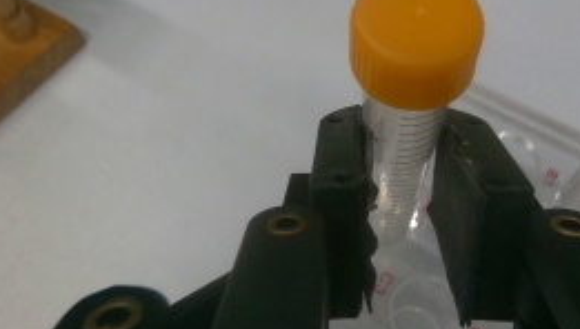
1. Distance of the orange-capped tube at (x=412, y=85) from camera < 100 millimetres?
Yes
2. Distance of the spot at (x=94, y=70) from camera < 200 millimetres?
No
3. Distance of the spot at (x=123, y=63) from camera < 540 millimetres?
Yes
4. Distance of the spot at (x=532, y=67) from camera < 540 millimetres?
Yes
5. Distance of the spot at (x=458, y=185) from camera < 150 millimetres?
Yes
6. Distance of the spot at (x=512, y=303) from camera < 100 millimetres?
Yes
